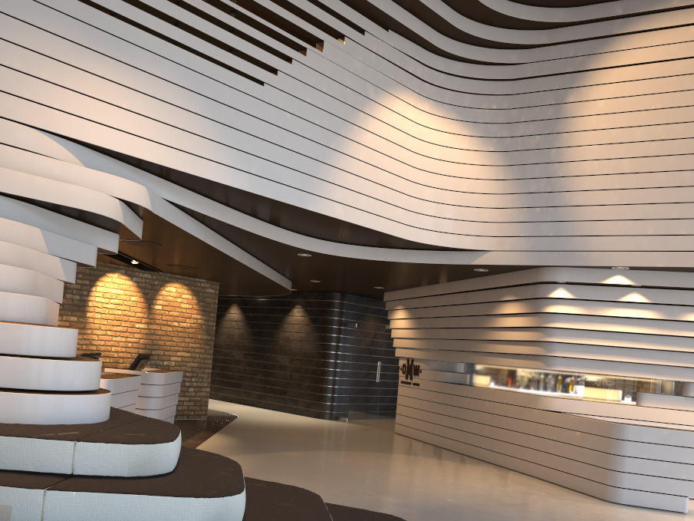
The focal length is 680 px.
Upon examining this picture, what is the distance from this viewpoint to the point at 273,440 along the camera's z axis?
1012 cm

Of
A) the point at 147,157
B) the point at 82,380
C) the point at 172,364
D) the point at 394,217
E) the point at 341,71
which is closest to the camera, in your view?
the point at 82,380

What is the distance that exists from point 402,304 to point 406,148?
4811 mm

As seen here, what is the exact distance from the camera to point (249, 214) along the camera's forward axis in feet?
25.2

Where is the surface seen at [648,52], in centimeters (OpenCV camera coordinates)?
(343, -234, 818)

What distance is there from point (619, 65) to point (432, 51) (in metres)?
2.20

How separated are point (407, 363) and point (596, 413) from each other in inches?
170

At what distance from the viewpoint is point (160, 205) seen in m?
6.20

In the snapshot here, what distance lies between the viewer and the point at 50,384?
143 inches

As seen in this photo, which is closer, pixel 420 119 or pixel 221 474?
pixel 221 474

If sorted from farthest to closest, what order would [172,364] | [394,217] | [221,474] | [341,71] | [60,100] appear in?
[172,364] > [394,217] > [341,71] > [60,100] > [221,474]

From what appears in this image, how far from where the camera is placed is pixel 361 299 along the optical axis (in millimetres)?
14192

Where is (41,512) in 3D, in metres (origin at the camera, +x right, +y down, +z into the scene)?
(-1.33, 1.09, 2.80)

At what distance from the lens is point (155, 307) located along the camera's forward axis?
11.4m

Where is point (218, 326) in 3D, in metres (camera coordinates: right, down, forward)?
(-3.17, 1.63, 16.57)

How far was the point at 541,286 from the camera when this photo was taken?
870cm

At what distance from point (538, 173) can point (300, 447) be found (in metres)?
4.93

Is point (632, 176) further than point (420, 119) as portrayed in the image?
No

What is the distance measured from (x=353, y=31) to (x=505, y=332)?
4.49 m

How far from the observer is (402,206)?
8.35 m

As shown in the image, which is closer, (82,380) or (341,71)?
(82,380)

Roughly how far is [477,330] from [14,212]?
706 centimetres

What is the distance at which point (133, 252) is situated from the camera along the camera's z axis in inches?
356
